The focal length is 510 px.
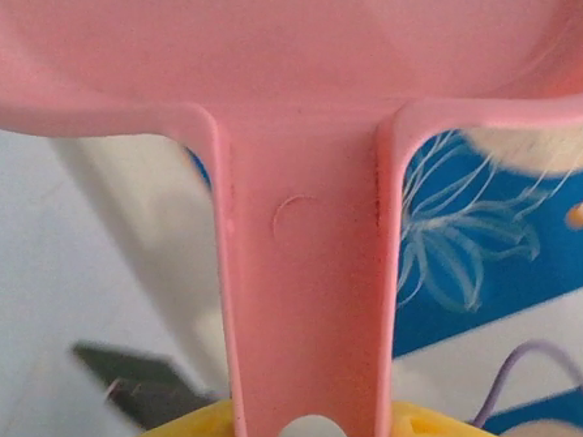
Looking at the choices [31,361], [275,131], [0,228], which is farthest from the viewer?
[0,228]

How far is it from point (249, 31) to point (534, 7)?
0.06 m

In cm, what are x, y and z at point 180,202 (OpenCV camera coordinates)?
(-15.2, -2.1, 71.3)

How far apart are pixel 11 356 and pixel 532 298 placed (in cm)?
57.9

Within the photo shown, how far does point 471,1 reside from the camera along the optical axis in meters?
0.10

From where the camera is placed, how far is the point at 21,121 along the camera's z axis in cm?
7.0

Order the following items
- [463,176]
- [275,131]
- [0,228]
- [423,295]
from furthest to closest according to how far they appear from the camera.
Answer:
[423,295], [463,176], [0,228], [275,131]

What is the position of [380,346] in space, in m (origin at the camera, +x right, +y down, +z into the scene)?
(0.013, 0.019, 0.074)

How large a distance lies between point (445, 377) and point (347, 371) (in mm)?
658

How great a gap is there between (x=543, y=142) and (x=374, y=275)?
1.870ft

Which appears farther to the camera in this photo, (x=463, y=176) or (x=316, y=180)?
(x=463, y=176)

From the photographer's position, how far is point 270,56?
102mm

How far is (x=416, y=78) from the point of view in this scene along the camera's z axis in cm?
10.2

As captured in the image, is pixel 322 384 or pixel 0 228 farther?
pixel 0 228

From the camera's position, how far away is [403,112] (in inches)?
2.58

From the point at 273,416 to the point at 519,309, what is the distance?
0.62m

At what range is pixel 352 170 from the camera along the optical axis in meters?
0.07

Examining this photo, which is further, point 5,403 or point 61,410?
point 61,410

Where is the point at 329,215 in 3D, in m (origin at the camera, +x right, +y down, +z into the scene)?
(0.005, 0.000, 0.073)

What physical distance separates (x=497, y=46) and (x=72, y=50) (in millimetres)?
84

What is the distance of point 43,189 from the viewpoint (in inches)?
24.58

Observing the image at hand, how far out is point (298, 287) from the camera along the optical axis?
75 millimetres

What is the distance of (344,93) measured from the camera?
0.334ft
